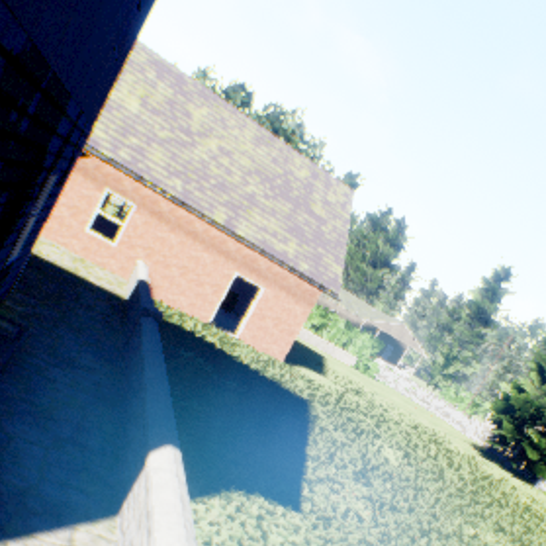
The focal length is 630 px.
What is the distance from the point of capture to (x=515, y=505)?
20272mm

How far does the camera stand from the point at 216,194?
954 inches

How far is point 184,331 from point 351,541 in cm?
1113

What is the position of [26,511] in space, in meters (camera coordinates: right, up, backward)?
(-2.18, -2.16, -5.69)

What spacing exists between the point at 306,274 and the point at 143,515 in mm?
19014

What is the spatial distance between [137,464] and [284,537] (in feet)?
7.80

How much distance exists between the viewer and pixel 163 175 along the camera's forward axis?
23.4 meters

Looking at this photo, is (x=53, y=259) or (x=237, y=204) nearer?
(x=53, y=259)

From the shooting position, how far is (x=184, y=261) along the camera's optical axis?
23.5m

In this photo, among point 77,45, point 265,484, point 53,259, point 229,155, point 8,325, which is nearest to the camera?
point 77,45

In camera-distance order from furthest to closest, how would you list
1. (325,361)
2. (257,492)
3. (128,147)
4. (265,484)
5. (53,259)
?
1. (325,361)
2. (128,147)
3. (53,259)
4. (265,484)
5. (257,492)

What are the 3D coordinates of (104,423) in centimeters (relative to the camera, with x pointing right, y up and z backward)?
(-225, -209, -874)

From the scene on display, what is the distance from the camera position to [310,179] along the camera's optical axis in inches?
1115

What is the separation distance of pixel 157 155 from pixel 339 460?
13.9 meters

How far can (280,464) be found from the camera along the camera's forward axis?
11.3 meters

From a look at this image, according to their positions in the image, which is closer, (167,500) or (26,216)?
(167,500)

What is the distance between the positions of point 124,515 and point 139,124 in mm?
19876

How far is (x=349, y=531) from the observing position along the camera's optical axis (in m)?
9.38

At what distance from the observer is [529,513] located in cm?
1970

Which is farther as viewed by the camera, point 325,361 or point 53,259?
point 325,361

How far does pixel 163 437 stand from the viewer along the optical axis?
6.73m

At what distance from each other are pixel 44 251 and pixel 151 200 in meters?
4.44

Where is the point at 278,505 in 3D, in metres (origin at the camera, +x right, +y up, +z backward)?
(0.07, -3.51, -9.08)
